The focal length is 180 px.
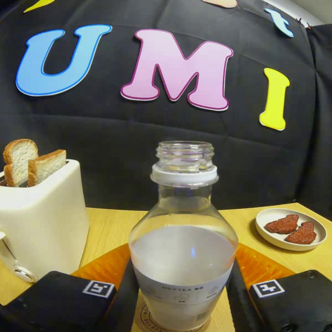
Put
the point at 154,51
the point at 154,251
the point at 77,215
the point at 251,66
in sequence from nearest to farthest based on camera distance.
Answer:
the point at 154,251 < the point at 77,215 < the point at 154,51 < the point at 251,66

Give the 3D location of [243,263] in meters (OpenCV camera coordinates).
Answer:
(0.046, 0.071, 0.090)

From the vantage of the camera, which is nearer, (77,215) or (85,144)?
(77,215)

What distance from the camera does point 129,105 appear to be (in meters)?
0.482

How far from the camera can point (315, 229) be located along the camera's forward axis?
33.4cm

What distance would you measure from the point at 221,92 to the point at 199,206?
0.560 meters

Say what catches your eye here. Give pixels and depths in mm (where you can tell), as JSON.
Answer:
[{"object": "white dish", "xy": [292, 228], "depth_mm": 347}, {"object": "cream toaster", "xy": [32, 223]}, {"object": "round cork coaster", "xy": [147, 323]}, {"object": "orange mat", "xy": [103, 267], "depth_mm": 94}]

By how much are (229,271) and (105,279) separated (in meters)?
0.072

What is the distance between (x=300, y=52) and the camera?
0.584 m

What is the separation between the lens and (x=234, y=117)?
22.31 inches

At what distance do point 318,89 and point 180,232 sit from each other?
1143 mm

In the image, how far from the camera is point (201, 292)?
76 millimetres

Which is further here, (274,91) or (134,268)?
(274,91)

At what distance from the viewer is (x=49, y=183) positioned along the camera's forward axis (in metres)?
0.185

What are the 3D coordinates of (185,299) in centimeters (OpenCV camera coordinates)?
(0.8, 8.9, 7.7)

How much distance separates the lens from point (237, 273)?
0.082 meters

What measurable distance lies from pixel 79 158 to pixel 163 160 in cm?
46.4

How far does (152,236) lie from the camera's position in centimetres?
8.8
